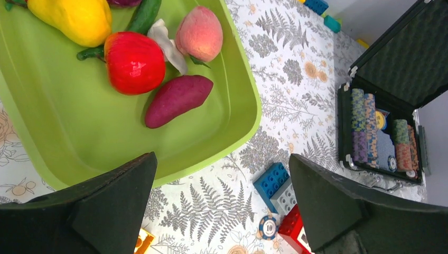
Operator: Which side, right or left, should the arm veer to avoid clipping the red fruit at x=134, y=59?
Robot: right
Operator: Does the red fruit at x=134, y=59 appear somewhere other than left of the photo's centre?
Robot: no
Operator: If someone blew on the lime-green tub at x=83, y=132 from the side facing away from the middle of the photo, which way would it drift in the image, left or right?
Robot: right
